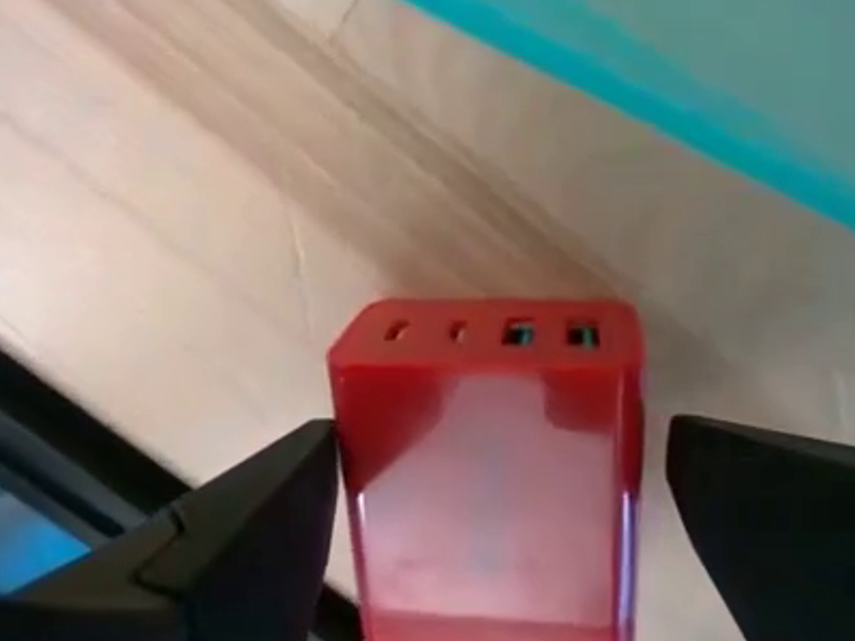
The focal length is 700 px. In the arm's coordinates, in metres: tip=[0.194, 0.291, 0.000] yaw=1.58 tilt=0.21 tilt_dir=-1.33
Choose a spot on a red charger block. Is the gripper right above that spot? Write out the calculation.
Red charger block: pixel (489, 474)
Spot straight below the gripper: (515, 451)
Gap right in the image ~ -0.002 m
Gap up in the image ~ 0.003 m
Image right, in the arm's axes = (cos(yaw), sin(yaw)) = (cos(1.58), sin(1.58)) = (-0.009, 1.000)
Image up, in the arm's axes = (-sin(yaw), cos(yaw)) = (-1.000, -0.009)
Move = gap right * image right + gap up * image up = -0.002 * (-0.009, 1.000) + 0.003 * (-1.000, -0.009) = (-0.003, -0.002) m
New position = tip + move = (0.194, 0.291) + (-0.003, -0.002) = (0.191, 0.289) m
Length of the move = sqrt((-0.003)**2 + (-0.002)**2) = 0.004 m
Lined up (within 0.02 m)? 0.004 < 0.02, so yes
